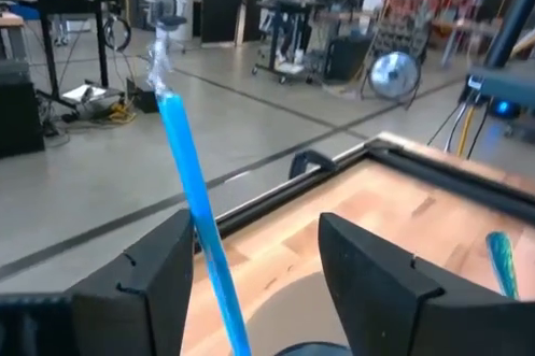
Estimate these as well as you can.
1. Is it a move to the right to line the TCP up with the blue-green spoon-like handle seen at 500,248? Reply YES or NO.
YES
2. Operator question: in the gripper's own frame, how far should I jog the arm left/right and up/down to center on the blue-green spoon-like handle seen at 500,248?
215 millimeters to the right; 108 millimeters down
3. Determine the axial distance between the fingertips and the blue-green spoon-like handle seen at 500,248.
151 millimeters
